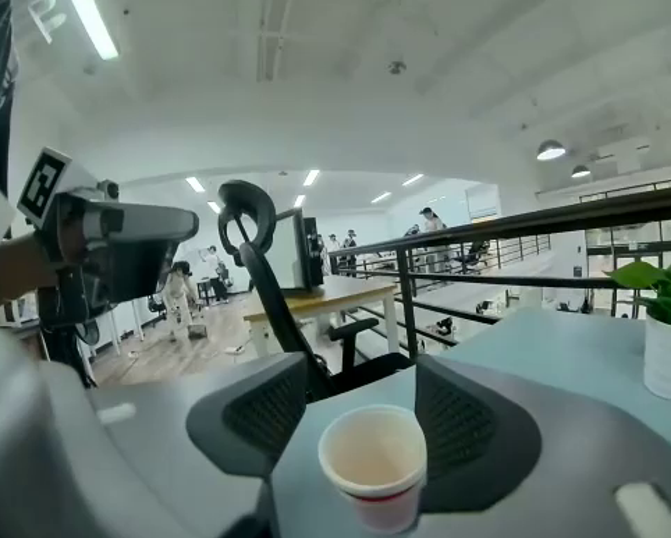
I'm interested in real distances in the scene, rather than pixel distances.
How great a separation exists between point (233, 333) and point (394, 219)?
15.107 ft

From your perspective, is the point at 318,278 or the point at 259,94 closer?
the point at 318,278

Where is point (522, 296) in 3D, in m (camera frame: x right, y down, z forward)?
(6.172, 1.012, 5.443)

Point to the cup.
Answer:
(372, 463)

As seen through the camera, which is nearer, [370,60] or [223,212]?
[223,212]

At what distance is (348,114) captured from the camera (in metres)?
2.677

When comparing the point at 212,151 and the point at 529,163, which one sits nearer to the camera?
the point at 212,151

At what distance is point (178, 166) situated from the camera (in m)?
2.131

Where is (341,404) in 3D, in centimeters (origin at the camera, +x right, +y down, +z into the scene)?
(0.5, 20.7, 29.5)

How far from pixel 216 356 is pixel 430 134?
4759mm

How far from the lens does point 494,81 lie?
7.233 ft

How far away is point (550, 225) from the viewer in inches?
17.53

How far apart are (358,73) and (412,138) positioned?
4.552 feet

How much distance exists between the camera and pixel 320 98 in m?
2.501

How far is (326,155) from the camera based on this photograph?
2.718 metres

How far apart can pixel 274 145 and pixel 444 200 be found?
433.5 cm

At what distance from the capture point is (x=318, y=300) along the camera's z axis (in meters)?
1.066

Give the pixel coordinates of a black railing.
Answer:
(585,212)

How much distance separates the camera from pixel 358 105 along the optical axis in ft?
8.778
